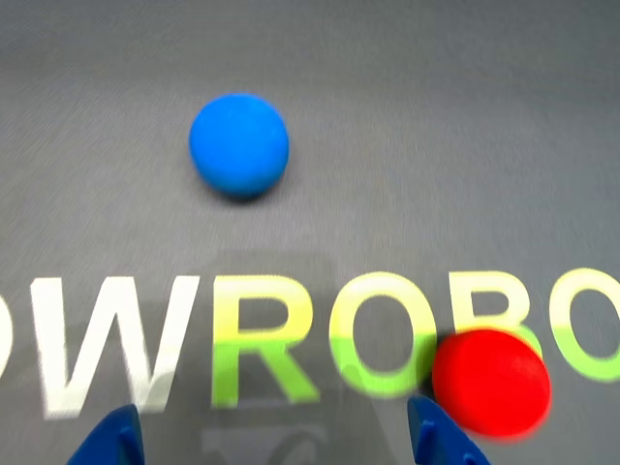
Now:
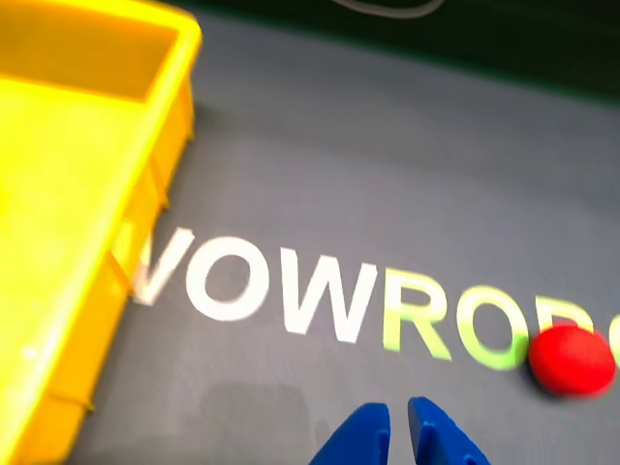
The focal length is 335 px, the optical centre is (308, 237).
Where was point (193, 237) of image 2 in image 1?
out of view
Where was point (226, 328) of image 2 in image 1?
out of view
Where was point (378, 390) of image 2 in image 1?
out of view
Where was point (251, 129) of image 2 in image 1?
out of view
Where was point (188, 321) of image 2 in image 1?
out of view
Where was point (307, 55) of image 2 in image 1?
out of view
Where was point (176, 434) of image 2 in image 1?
out of view
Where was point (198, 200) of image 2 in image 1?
out of view
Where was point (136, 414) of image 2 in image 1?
out of view
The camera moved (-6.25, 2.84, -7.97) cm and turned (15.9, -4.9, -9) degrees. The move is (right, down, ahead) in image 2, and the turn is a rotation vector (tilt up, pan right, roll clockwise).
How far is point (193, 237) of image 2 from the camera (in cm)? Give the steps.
In image 1: out of view, so can't triangulate
Depth ≈ 18.3 cm
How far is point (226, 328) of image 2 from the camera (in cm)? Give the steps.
In image 1: out of view, so can't triangulate
Depth ≈ 16.7 cm
